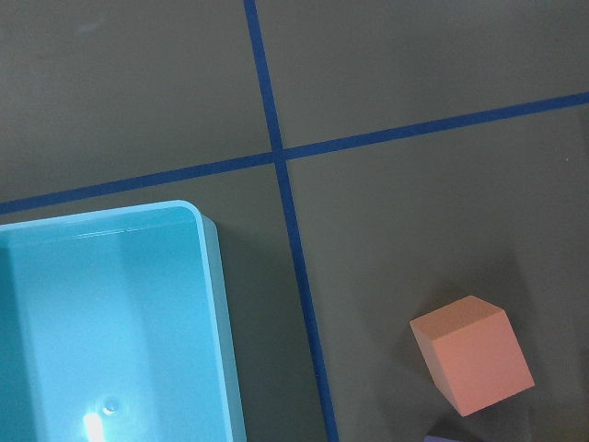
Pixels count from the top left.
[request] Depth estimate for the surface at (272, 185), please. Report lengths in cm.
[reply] About 37.1 cm
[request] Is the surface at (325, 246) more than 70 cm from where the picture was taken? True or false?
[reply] False
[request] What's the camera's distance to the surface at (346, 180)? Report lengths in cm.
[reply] About 37.3 cm
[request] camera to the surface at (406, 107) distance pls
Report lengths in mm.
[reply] About 375 mm
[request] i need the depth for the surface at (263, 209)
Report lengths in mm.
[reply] About 371 mm
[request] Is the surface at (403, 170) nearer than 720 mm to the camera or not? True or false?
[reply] True
